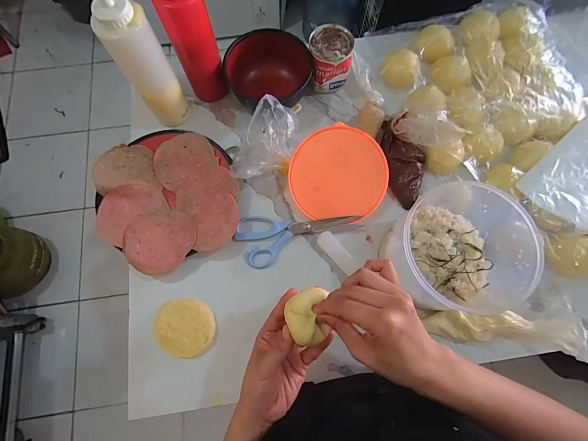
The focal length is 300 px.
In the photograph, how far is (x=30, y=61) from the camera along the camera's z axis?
1616 mm

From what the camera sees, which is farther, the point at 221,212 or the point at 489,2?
the point at 489,2

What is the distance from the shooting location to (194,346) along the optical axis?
16.85 inches

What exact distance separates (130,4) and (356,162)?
0.350 meters

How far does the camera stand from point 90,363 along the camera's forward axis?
1.218m

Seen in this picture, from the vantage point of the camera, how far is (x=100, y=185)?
46.3 centimetres

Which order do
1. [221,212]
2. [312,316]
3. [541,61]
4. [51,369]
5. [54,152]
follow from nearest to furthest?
[312,316], [221,212], [541,61], [51,369], [54,152]

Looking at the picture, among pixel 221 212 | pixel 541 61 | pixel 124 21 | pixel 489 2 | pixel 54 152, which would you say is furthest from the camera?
pixel 54 152

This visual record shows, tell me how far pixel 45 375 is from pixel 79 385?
0.151 meters

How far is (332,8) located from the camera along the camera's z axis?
4.785 ft

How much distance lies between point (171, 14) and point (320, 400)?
1.700ft

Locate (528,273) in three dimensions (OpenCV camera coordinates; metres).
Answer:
(0.271, 0.061, 0.348)

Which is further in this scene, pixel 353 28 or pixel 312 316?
pixel 353 28

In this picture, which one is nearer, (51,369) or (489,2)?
(489,2)

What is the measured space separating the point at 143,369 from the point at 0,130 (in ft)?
5.802

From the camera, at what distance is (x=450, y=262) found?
0.412m

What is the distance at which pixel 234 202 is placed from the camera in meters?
0.464

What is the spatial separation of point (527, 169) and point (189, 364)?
59.7 centimetres

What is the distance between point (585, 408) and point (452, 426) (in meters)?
1.548

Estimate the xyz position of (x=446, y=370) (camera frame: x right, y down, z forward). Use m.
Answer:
(0.129, 0.126, 0.255)

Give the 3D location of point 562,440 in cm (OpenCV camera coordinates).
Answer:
(22.8, 18.7, 25.7)

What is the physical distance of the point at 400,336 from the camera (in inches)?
9.11

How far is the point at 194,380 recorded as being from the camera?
0.427 m
